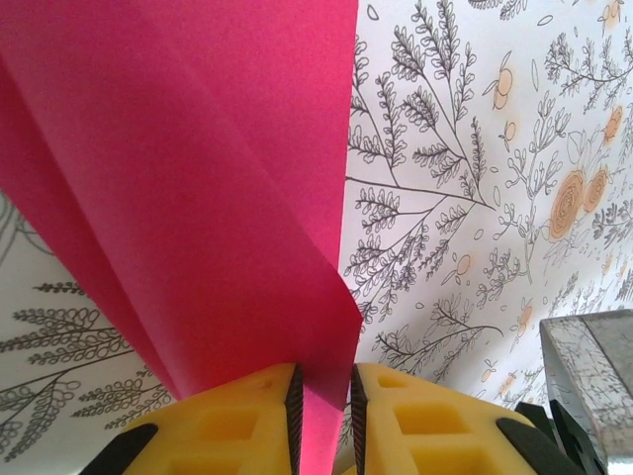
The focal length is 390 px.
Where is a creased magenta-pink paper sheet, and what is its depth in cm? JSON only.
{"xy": [185, 147], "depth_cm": 6.4}
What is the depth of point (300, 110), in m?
0.080
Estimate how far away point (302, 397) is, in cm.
8.9
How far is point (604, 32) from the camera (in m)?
0.173
